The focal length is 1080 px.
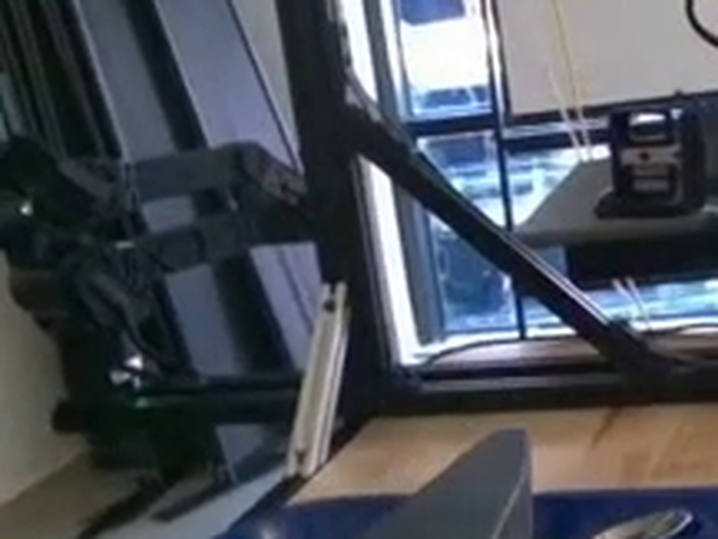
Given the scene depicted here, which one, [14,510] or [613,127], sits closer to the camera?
[613,127]

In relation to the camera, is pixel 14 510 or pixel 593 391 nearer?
pixel 593 391

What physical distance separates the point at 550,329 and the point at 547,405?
0.12 meters

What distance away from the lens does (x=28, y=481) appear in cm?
362.2

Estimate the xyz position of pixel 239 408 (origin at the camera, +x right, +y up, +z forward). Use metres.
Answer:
(-0.095, -0.118, 0.943)

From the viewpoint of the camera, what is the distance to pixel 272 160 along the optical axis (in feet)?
3.59

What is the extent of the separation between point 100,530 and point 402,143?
8.800 feet

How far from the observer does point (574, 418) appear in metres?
0.77

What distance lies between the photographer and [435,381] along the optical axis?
2.850 feet

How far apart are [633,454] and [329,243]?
0.987 feet

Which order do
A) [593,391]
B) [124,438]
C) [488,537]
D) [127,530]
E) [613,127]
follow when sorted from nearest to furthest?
[488,537], [613,127], [593,391], [124,438], [127,530]

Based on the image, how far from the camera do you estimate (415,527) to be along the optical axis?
80 mm

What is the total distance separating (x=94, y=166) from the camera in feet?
3.12

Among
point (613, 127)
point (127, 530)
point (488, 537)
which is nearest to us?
point (488, 537)

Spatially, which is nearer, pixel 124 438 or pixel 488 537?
pixel 488 537

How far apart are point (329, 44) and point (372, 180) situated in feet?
0.35

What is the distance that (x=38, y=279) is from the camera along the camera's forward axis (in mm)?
947

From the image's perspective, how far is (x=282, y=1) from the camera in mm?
828

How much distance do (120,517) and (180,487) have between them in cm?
22.7

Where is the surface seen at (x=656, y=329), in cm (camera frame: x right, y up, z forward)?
(26.0, -5.2, 90.5)

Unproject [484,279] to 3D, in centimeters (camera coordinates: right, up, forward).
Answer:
(11.0, -0.8, 91.2)

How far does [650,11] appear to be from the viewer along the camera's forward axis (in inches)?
121.76

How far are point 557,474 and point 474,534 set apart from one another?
0.61 m
